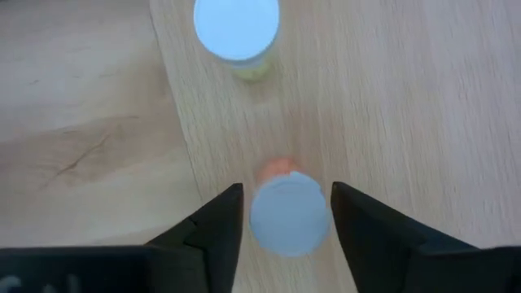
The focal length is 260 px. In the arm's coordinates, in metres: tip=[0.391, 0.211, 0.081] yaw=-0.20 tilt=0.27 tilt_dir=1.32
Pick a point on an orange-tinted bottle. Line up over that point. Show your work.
Orange-tinted bottle: pixel (286, 213)
Going straight down, the gripper lands at: (287, 194)
Offset right in the picture ≈ -0.002 m
Offset up in the picture ≈ 0.001 m
Picture right, in the arm's axes = (cos(yaw), sin(yaw)) = (cos(-0.20), sin(-0.20)) = (0.980, -0.199)
Picture up, in the arm's axes = (-sin(yaw), cos(yaw)) = (0.199, 0.980)
Move = offset right × picture right + offset up × picture up = -0.002 × (0.980, -0.199) + 0.001 × (0.199, 0.980) = (-0.002, 0.001) m
New position = tip + move = (0.391, 0.211) + (-0.002, 0.001) = (0.389, 0.212) m
Length of the move = √((-0.002)² + 0.001²) = 0.002 m
Lined up already (within 0.02 m)? 0.002 < 0.02, so yes
